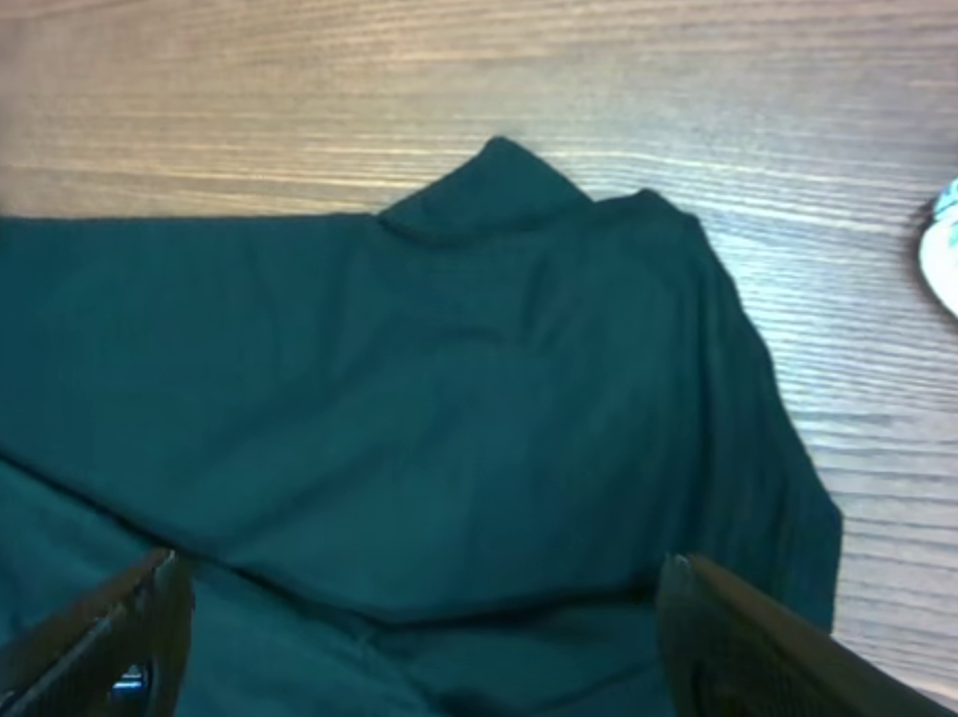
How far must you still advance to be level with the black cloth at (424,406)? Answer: 260 mm
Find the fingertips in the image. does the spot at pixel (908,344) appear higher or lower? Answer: higher
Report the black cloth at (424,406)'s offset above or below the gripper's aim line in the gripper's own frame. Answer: down: 121 mm
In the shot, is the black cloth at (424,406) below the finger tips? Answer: no
